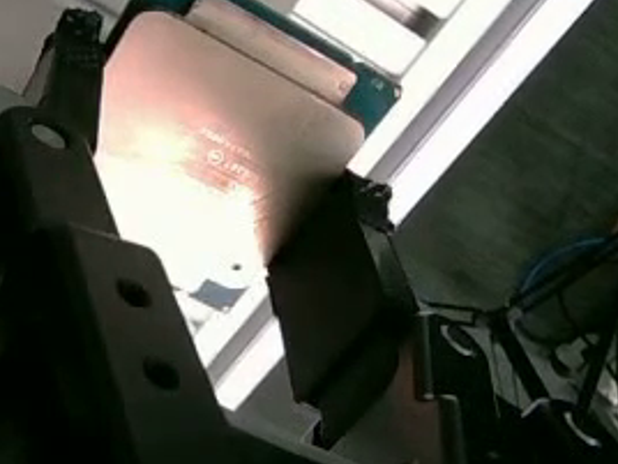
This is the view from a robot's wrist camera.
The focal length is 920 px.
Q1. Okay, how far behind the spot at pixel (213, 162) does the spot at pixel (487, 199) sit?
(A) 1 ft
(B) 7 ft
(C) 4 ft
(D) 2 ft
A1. (C) 4 ft

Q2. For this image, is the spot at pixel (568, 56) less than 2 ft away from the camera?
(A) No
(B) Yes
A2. (A) No

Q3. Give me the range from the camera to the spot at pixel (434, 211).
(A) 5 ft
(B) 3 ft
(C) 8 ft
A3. (A) 5 ft

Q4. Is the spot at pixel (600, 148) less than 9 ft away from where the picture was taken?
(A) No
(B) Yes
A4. (B) Yes

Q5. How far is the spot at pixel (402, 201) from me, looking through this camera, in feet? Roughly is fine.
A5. 1 ft

